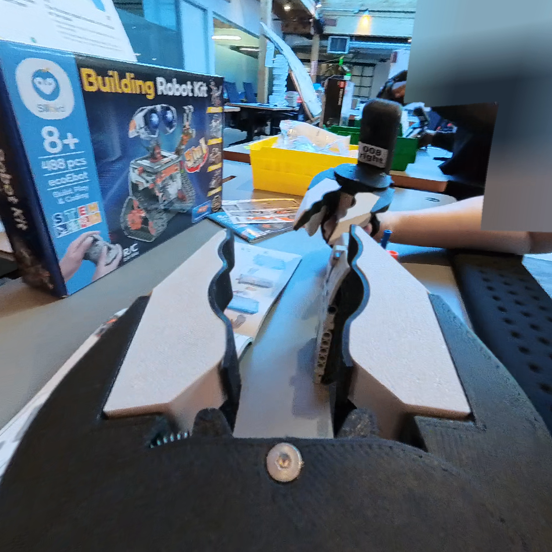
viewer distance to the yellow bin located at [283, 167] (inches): 26
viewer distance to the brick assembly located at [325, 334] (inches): 9
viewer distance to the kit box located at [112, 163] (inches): 13
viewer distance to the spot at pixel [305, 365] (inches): 10
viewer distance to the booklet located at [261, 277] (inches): 15
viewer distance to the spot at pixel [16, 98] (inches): 9
